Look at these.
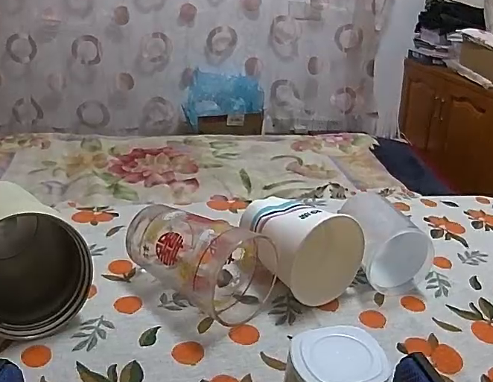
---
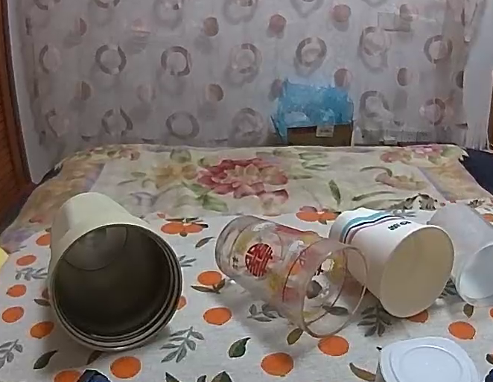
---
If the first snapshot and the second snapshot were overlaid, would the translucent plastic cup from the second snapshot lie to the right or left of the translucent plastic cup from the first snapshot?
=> Right.
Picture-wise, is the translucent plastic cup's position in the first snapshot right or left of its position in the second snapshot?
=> Left.
